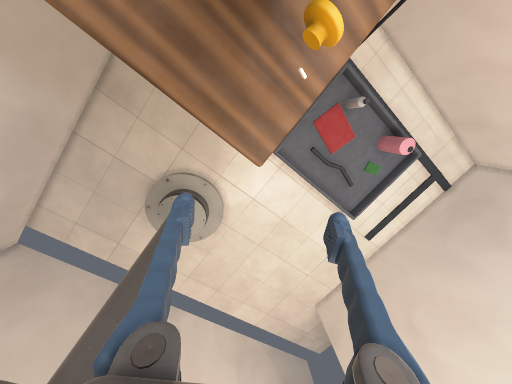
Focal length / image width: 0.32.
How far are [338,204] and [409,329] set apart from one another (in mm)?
934

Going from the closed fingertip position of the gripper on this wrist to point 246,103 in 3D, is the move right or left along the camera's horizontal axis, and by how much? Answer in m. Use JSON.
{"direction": "left", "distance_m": 0.022}

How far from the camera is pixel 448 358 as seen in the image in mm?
1029

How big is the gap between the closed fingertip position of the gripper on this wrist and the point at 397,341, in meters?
0.121

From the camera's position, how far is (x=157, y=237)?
0.872 metres

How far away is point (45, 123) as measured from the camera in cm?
90.2

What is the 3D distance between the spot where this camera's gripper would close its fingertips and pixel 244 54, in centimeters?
28.9

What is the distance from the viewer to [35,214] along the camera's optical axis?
4.074ft

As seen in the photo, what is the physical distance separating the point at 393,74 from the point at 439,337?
1647mm

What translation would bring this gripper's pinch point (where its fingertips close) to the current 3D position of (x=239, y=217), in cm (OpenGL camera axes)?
(-13.3, -17.4, -123.9)

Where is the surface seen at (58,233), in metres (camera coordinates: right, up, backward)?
(-1.417, -0.298, -1.306)

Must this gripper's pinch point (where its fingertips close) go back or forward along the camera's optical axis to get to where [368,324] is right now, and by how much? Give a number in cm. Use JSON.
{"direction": "back", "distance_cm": 9.8}

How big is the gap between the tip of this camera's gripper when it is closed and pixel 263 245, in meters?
1.423

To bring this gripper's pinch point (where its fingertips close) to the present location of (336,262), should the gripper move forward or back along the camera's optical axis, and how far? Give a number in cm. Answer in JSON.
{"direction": "back", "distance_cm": 3.4}

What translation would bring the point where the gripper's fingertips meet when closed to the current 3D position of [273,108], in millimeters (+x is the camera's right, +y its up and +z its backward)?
(28, 181, -167)

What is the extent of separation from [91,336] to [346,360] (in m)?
1.716

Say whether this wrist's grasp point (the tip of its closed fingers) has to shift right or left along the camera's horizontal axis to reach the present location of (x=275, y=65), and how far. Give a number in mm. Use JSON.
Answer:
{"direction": "right", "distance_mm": 29}

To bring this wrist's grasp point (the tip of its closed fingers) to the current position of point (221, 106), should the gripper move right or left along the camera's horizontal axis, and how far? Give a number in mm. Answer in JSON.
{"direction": "left", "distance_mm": 68}

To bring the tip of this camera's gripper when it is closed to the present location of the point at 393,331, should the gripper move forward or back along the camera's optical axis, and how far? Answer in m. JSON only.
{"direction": "back", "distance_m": 0.101}

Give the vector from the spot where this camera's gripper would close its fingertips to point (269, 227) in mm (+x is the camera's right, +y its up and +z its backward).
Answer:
(105, -264, -1300)
